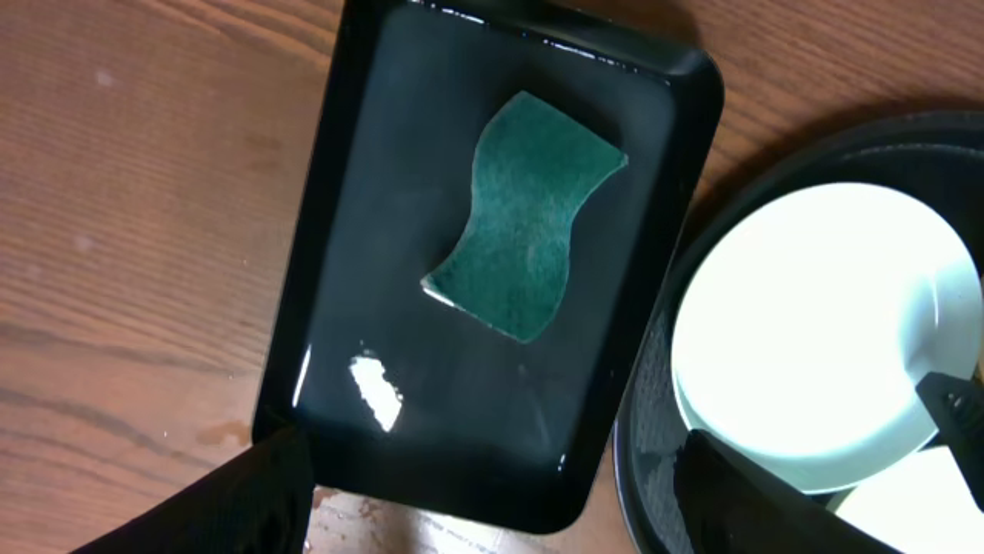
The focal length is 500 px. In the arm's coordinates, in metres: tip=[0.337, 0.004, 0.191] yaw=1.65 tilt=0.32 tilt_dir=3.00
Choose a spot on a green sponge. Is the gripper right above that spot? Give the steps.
Green sponge: pixel (545, 160)
Spot straight below the gripper: (470, 293)
Offset right in the image ≈ 0.038 m
Offset up in the image ≈ 0.069 m
Image right, in the arm's axes = (cos(yaw), sin(yaw)) = (cos(1.65), sin(1.65)) = (-0.079, 0.997)
Image up, in the arm's axes = (-sin(yaw), cos(yaw)) = (-0.997, -0.079)
Move = offset right * image right + offset up * image up = 0.038 * (-0.079, 0.997) + 0.069 * (-0.997, -0.079) = (-0.072, 0.032) m
New position = tip + move = (0.337, 0.004) + (-0.072, 0.032) = (0.265, 0.036) m
Length of the move = sqrt((-0.072)^2 + 0.032^2) = 0.079 m
Lined up (within 0.02 m)? 0.079 >= 0.02, so no
